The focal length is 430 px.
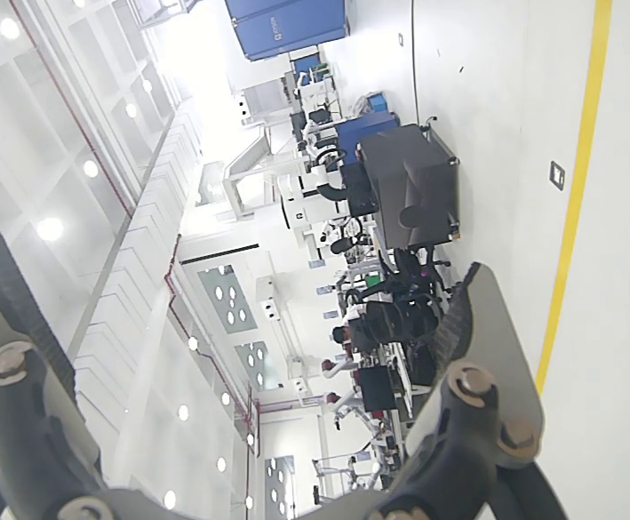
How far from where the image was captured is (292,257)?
675.9 cm

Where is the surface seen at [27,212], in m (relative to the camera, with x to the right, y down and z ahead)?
(-3.339, -0.554, 4.477)

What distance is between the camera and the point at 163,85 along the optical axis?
7.097 m

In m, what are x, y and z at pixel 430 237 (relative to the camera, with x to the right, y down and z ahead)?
(0.860, -0.169, 3.354)

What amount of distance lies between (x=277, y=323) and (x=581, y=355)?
5.524m

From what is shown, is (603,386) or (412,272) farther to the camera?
(412,272)

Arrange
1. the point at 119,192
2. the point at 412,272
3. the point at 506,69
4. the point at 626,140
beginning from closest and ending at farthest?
the point at 626,140, the point at 506,69, the point at 412,272, the point at 119,192

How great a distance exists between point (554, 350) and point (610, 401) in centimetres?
44.2

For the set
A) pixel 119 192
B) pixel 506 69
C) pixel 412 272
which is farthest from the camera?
pixel 119 192

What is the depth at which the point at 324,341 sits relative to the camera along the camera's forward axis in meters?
7.334

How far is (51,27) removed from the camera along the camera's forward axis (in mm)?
4988

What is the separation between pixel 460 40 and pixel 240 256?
4790 millimetres

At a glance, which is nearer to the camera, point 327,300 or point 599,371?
point 599,371

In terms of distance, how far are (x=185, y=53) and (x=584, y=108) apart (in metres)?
6.855

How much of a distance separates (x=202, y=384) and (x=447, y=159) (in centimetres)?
563.1

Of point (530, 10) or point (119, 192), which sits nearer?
point (530, 10)

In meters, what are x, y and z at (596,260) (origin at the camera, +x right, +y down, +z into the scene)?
(1.045, -0.001, 1.716)

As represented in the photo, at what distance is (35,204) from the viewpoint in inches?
182.88

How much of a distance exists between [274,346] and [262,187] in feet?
9.071

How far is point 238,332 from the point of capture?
24.025ft

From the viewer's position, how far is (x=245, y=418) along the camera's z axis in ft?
26.656

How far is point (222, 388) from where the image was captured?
7.576 metres

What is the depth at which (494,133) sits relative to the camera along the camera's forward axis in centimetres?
239.6
